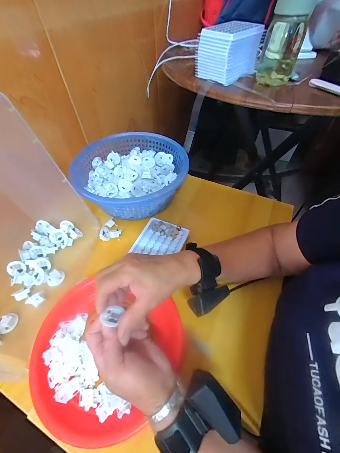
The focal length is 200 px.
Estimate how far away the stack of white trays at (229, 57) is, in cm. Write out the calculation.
Endpoints: (197, 52), (257, 52)
Real size: about 14.1 cm
Size in pixels = 257 - 197 = 60 px
Depth = focal length * real size / size in pixels = 200 * 14.1 / 60 = 47.0 cm
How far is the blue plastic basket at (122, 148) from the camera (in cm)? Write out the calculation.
Endpoints: (68, 172), (188, 172)
Real size: about 31.4 cm
Size in pixels = 188 - 68 = 120 px
Depth = focal length * real size / size in pixels = 200 * 31.4 / 120 = 52.3 cm
